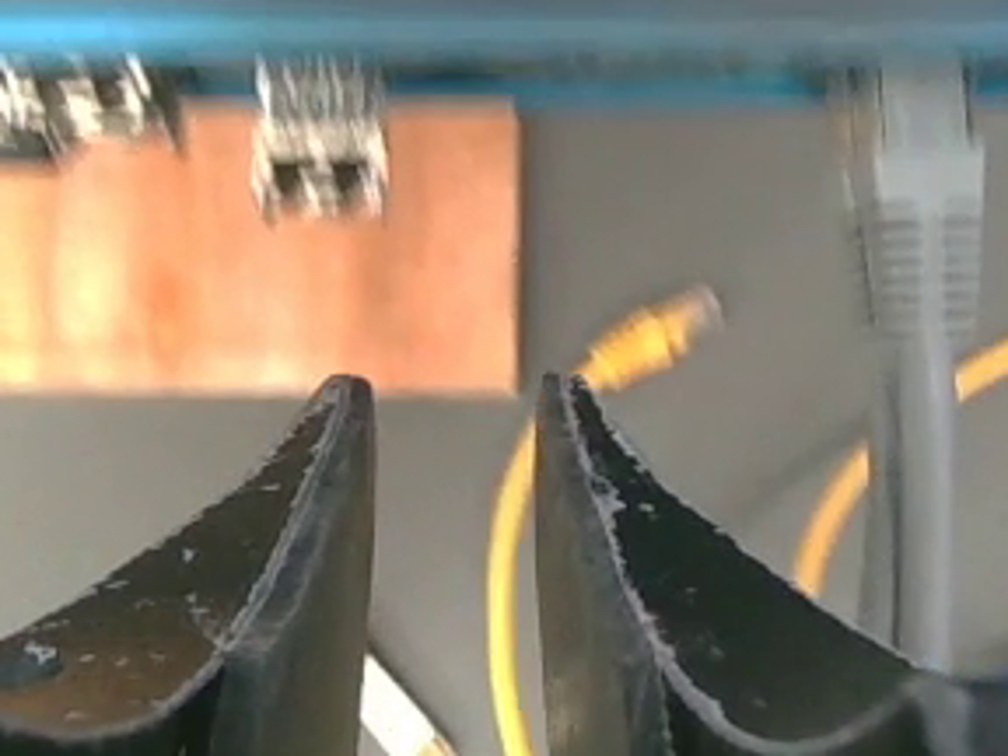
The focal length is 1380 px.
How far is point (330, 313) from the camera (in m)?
0.422
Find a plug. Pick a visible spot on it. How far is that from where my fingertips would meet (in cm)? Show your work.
Where the fingertips would meet: pixel (455, 405), depth ≈ 14.9 cm
Plug: pixel (320, 141), depth ≈ 15.4 cm
Forward = object depth − fingertip depth = 15.4 − 14.9 = 0.5 cm
Right of the fingertips ≈ -1.5 cm
Down from the fingertips ≈ -2.9 cm
Distance = √(forward² + right² + down²) = √(0.5² + (-1.5)² + (-2.9)²) = 3.3 cm
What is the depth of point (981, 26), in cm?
14.4
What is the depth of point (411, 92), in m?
0.169
